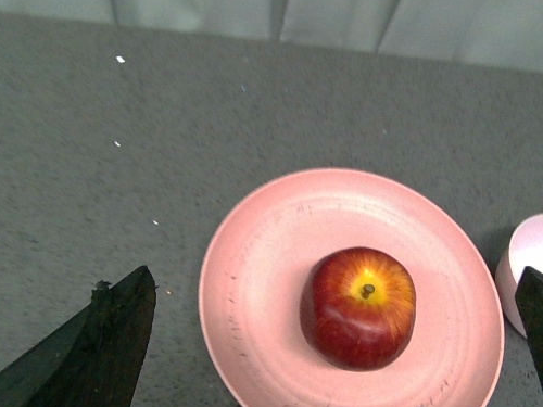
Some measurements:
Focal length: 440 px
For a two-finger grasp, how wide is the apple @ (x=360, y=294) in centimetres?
Close to 7.2 centimetres.
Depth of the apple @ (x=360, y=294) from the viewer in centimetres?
Close to 27.0 centimetres.
